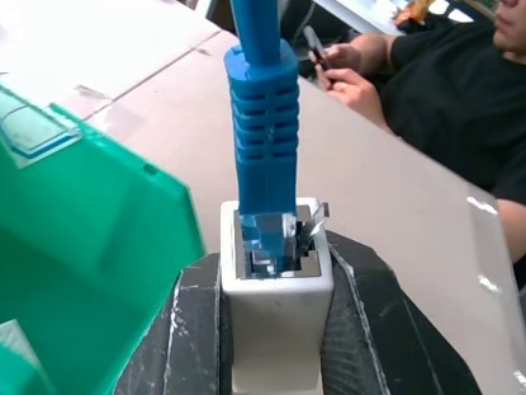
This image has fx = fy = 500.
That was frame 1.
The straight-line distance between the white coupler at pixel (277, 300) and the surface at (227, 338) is 1.5 centimetres.
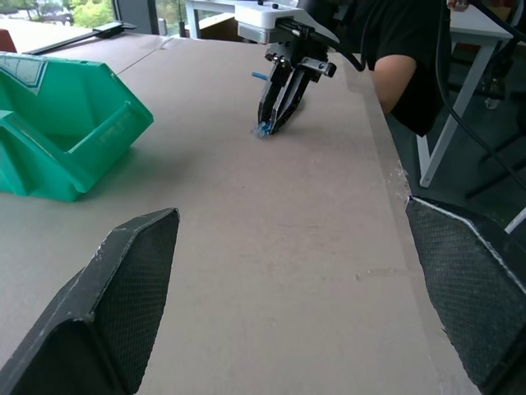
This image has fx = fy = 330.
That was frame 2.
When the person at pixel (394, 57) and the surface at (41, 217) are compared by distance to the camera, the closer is the surface at (41, 217).
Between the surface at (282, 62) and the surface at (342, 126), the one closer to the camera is the surface at (282, 62).
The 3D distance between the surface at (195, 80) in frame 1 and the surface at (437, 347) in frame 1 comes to 47.6 centimetres.
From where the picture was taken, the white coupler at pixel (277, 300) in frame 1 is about 8.1 centimetres away.
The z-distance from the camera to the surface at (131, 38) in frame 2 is 65.1 centimetres.
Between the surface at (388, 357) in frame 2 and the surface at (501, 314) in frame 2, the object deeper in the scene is the surface at (388, 357) in frame 2.
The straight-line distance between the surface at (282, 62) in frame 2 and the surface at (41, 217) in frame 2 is 25.2 centimetres.
